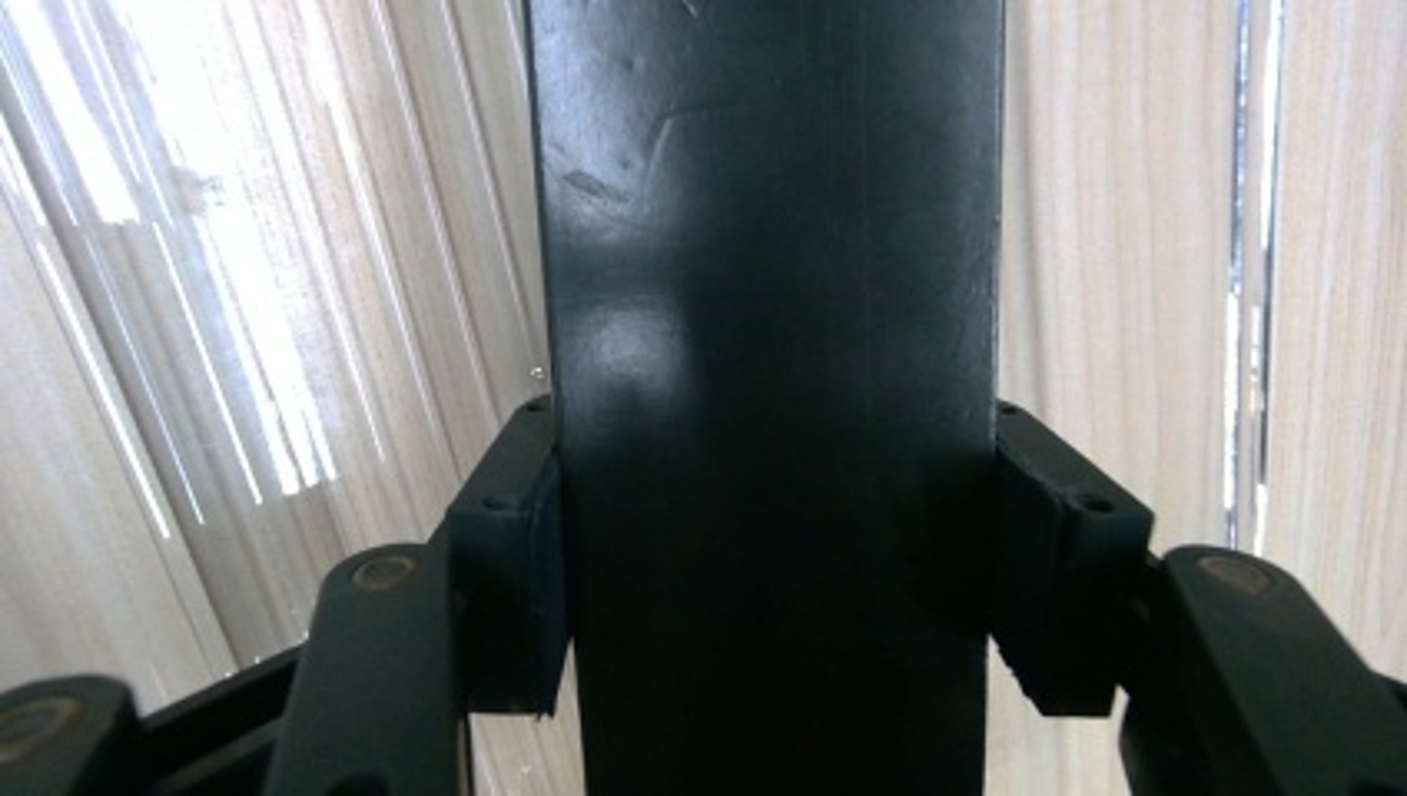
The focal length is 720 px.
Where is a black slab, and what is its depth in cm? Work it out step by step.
Location: (768, 170)
Endpoints: (559, 396), (990, 396)
Span in the image = 990 - 559 = 431 px
Physical span ≈ 4.8 cm
Distance = focal length * physical span / span in the image = 720 * 4.8 / 431 = 8.0 cm
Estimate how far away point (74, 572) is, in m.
0.128
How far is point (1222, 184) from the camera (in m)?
0.169
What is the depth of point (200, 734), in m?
0.061
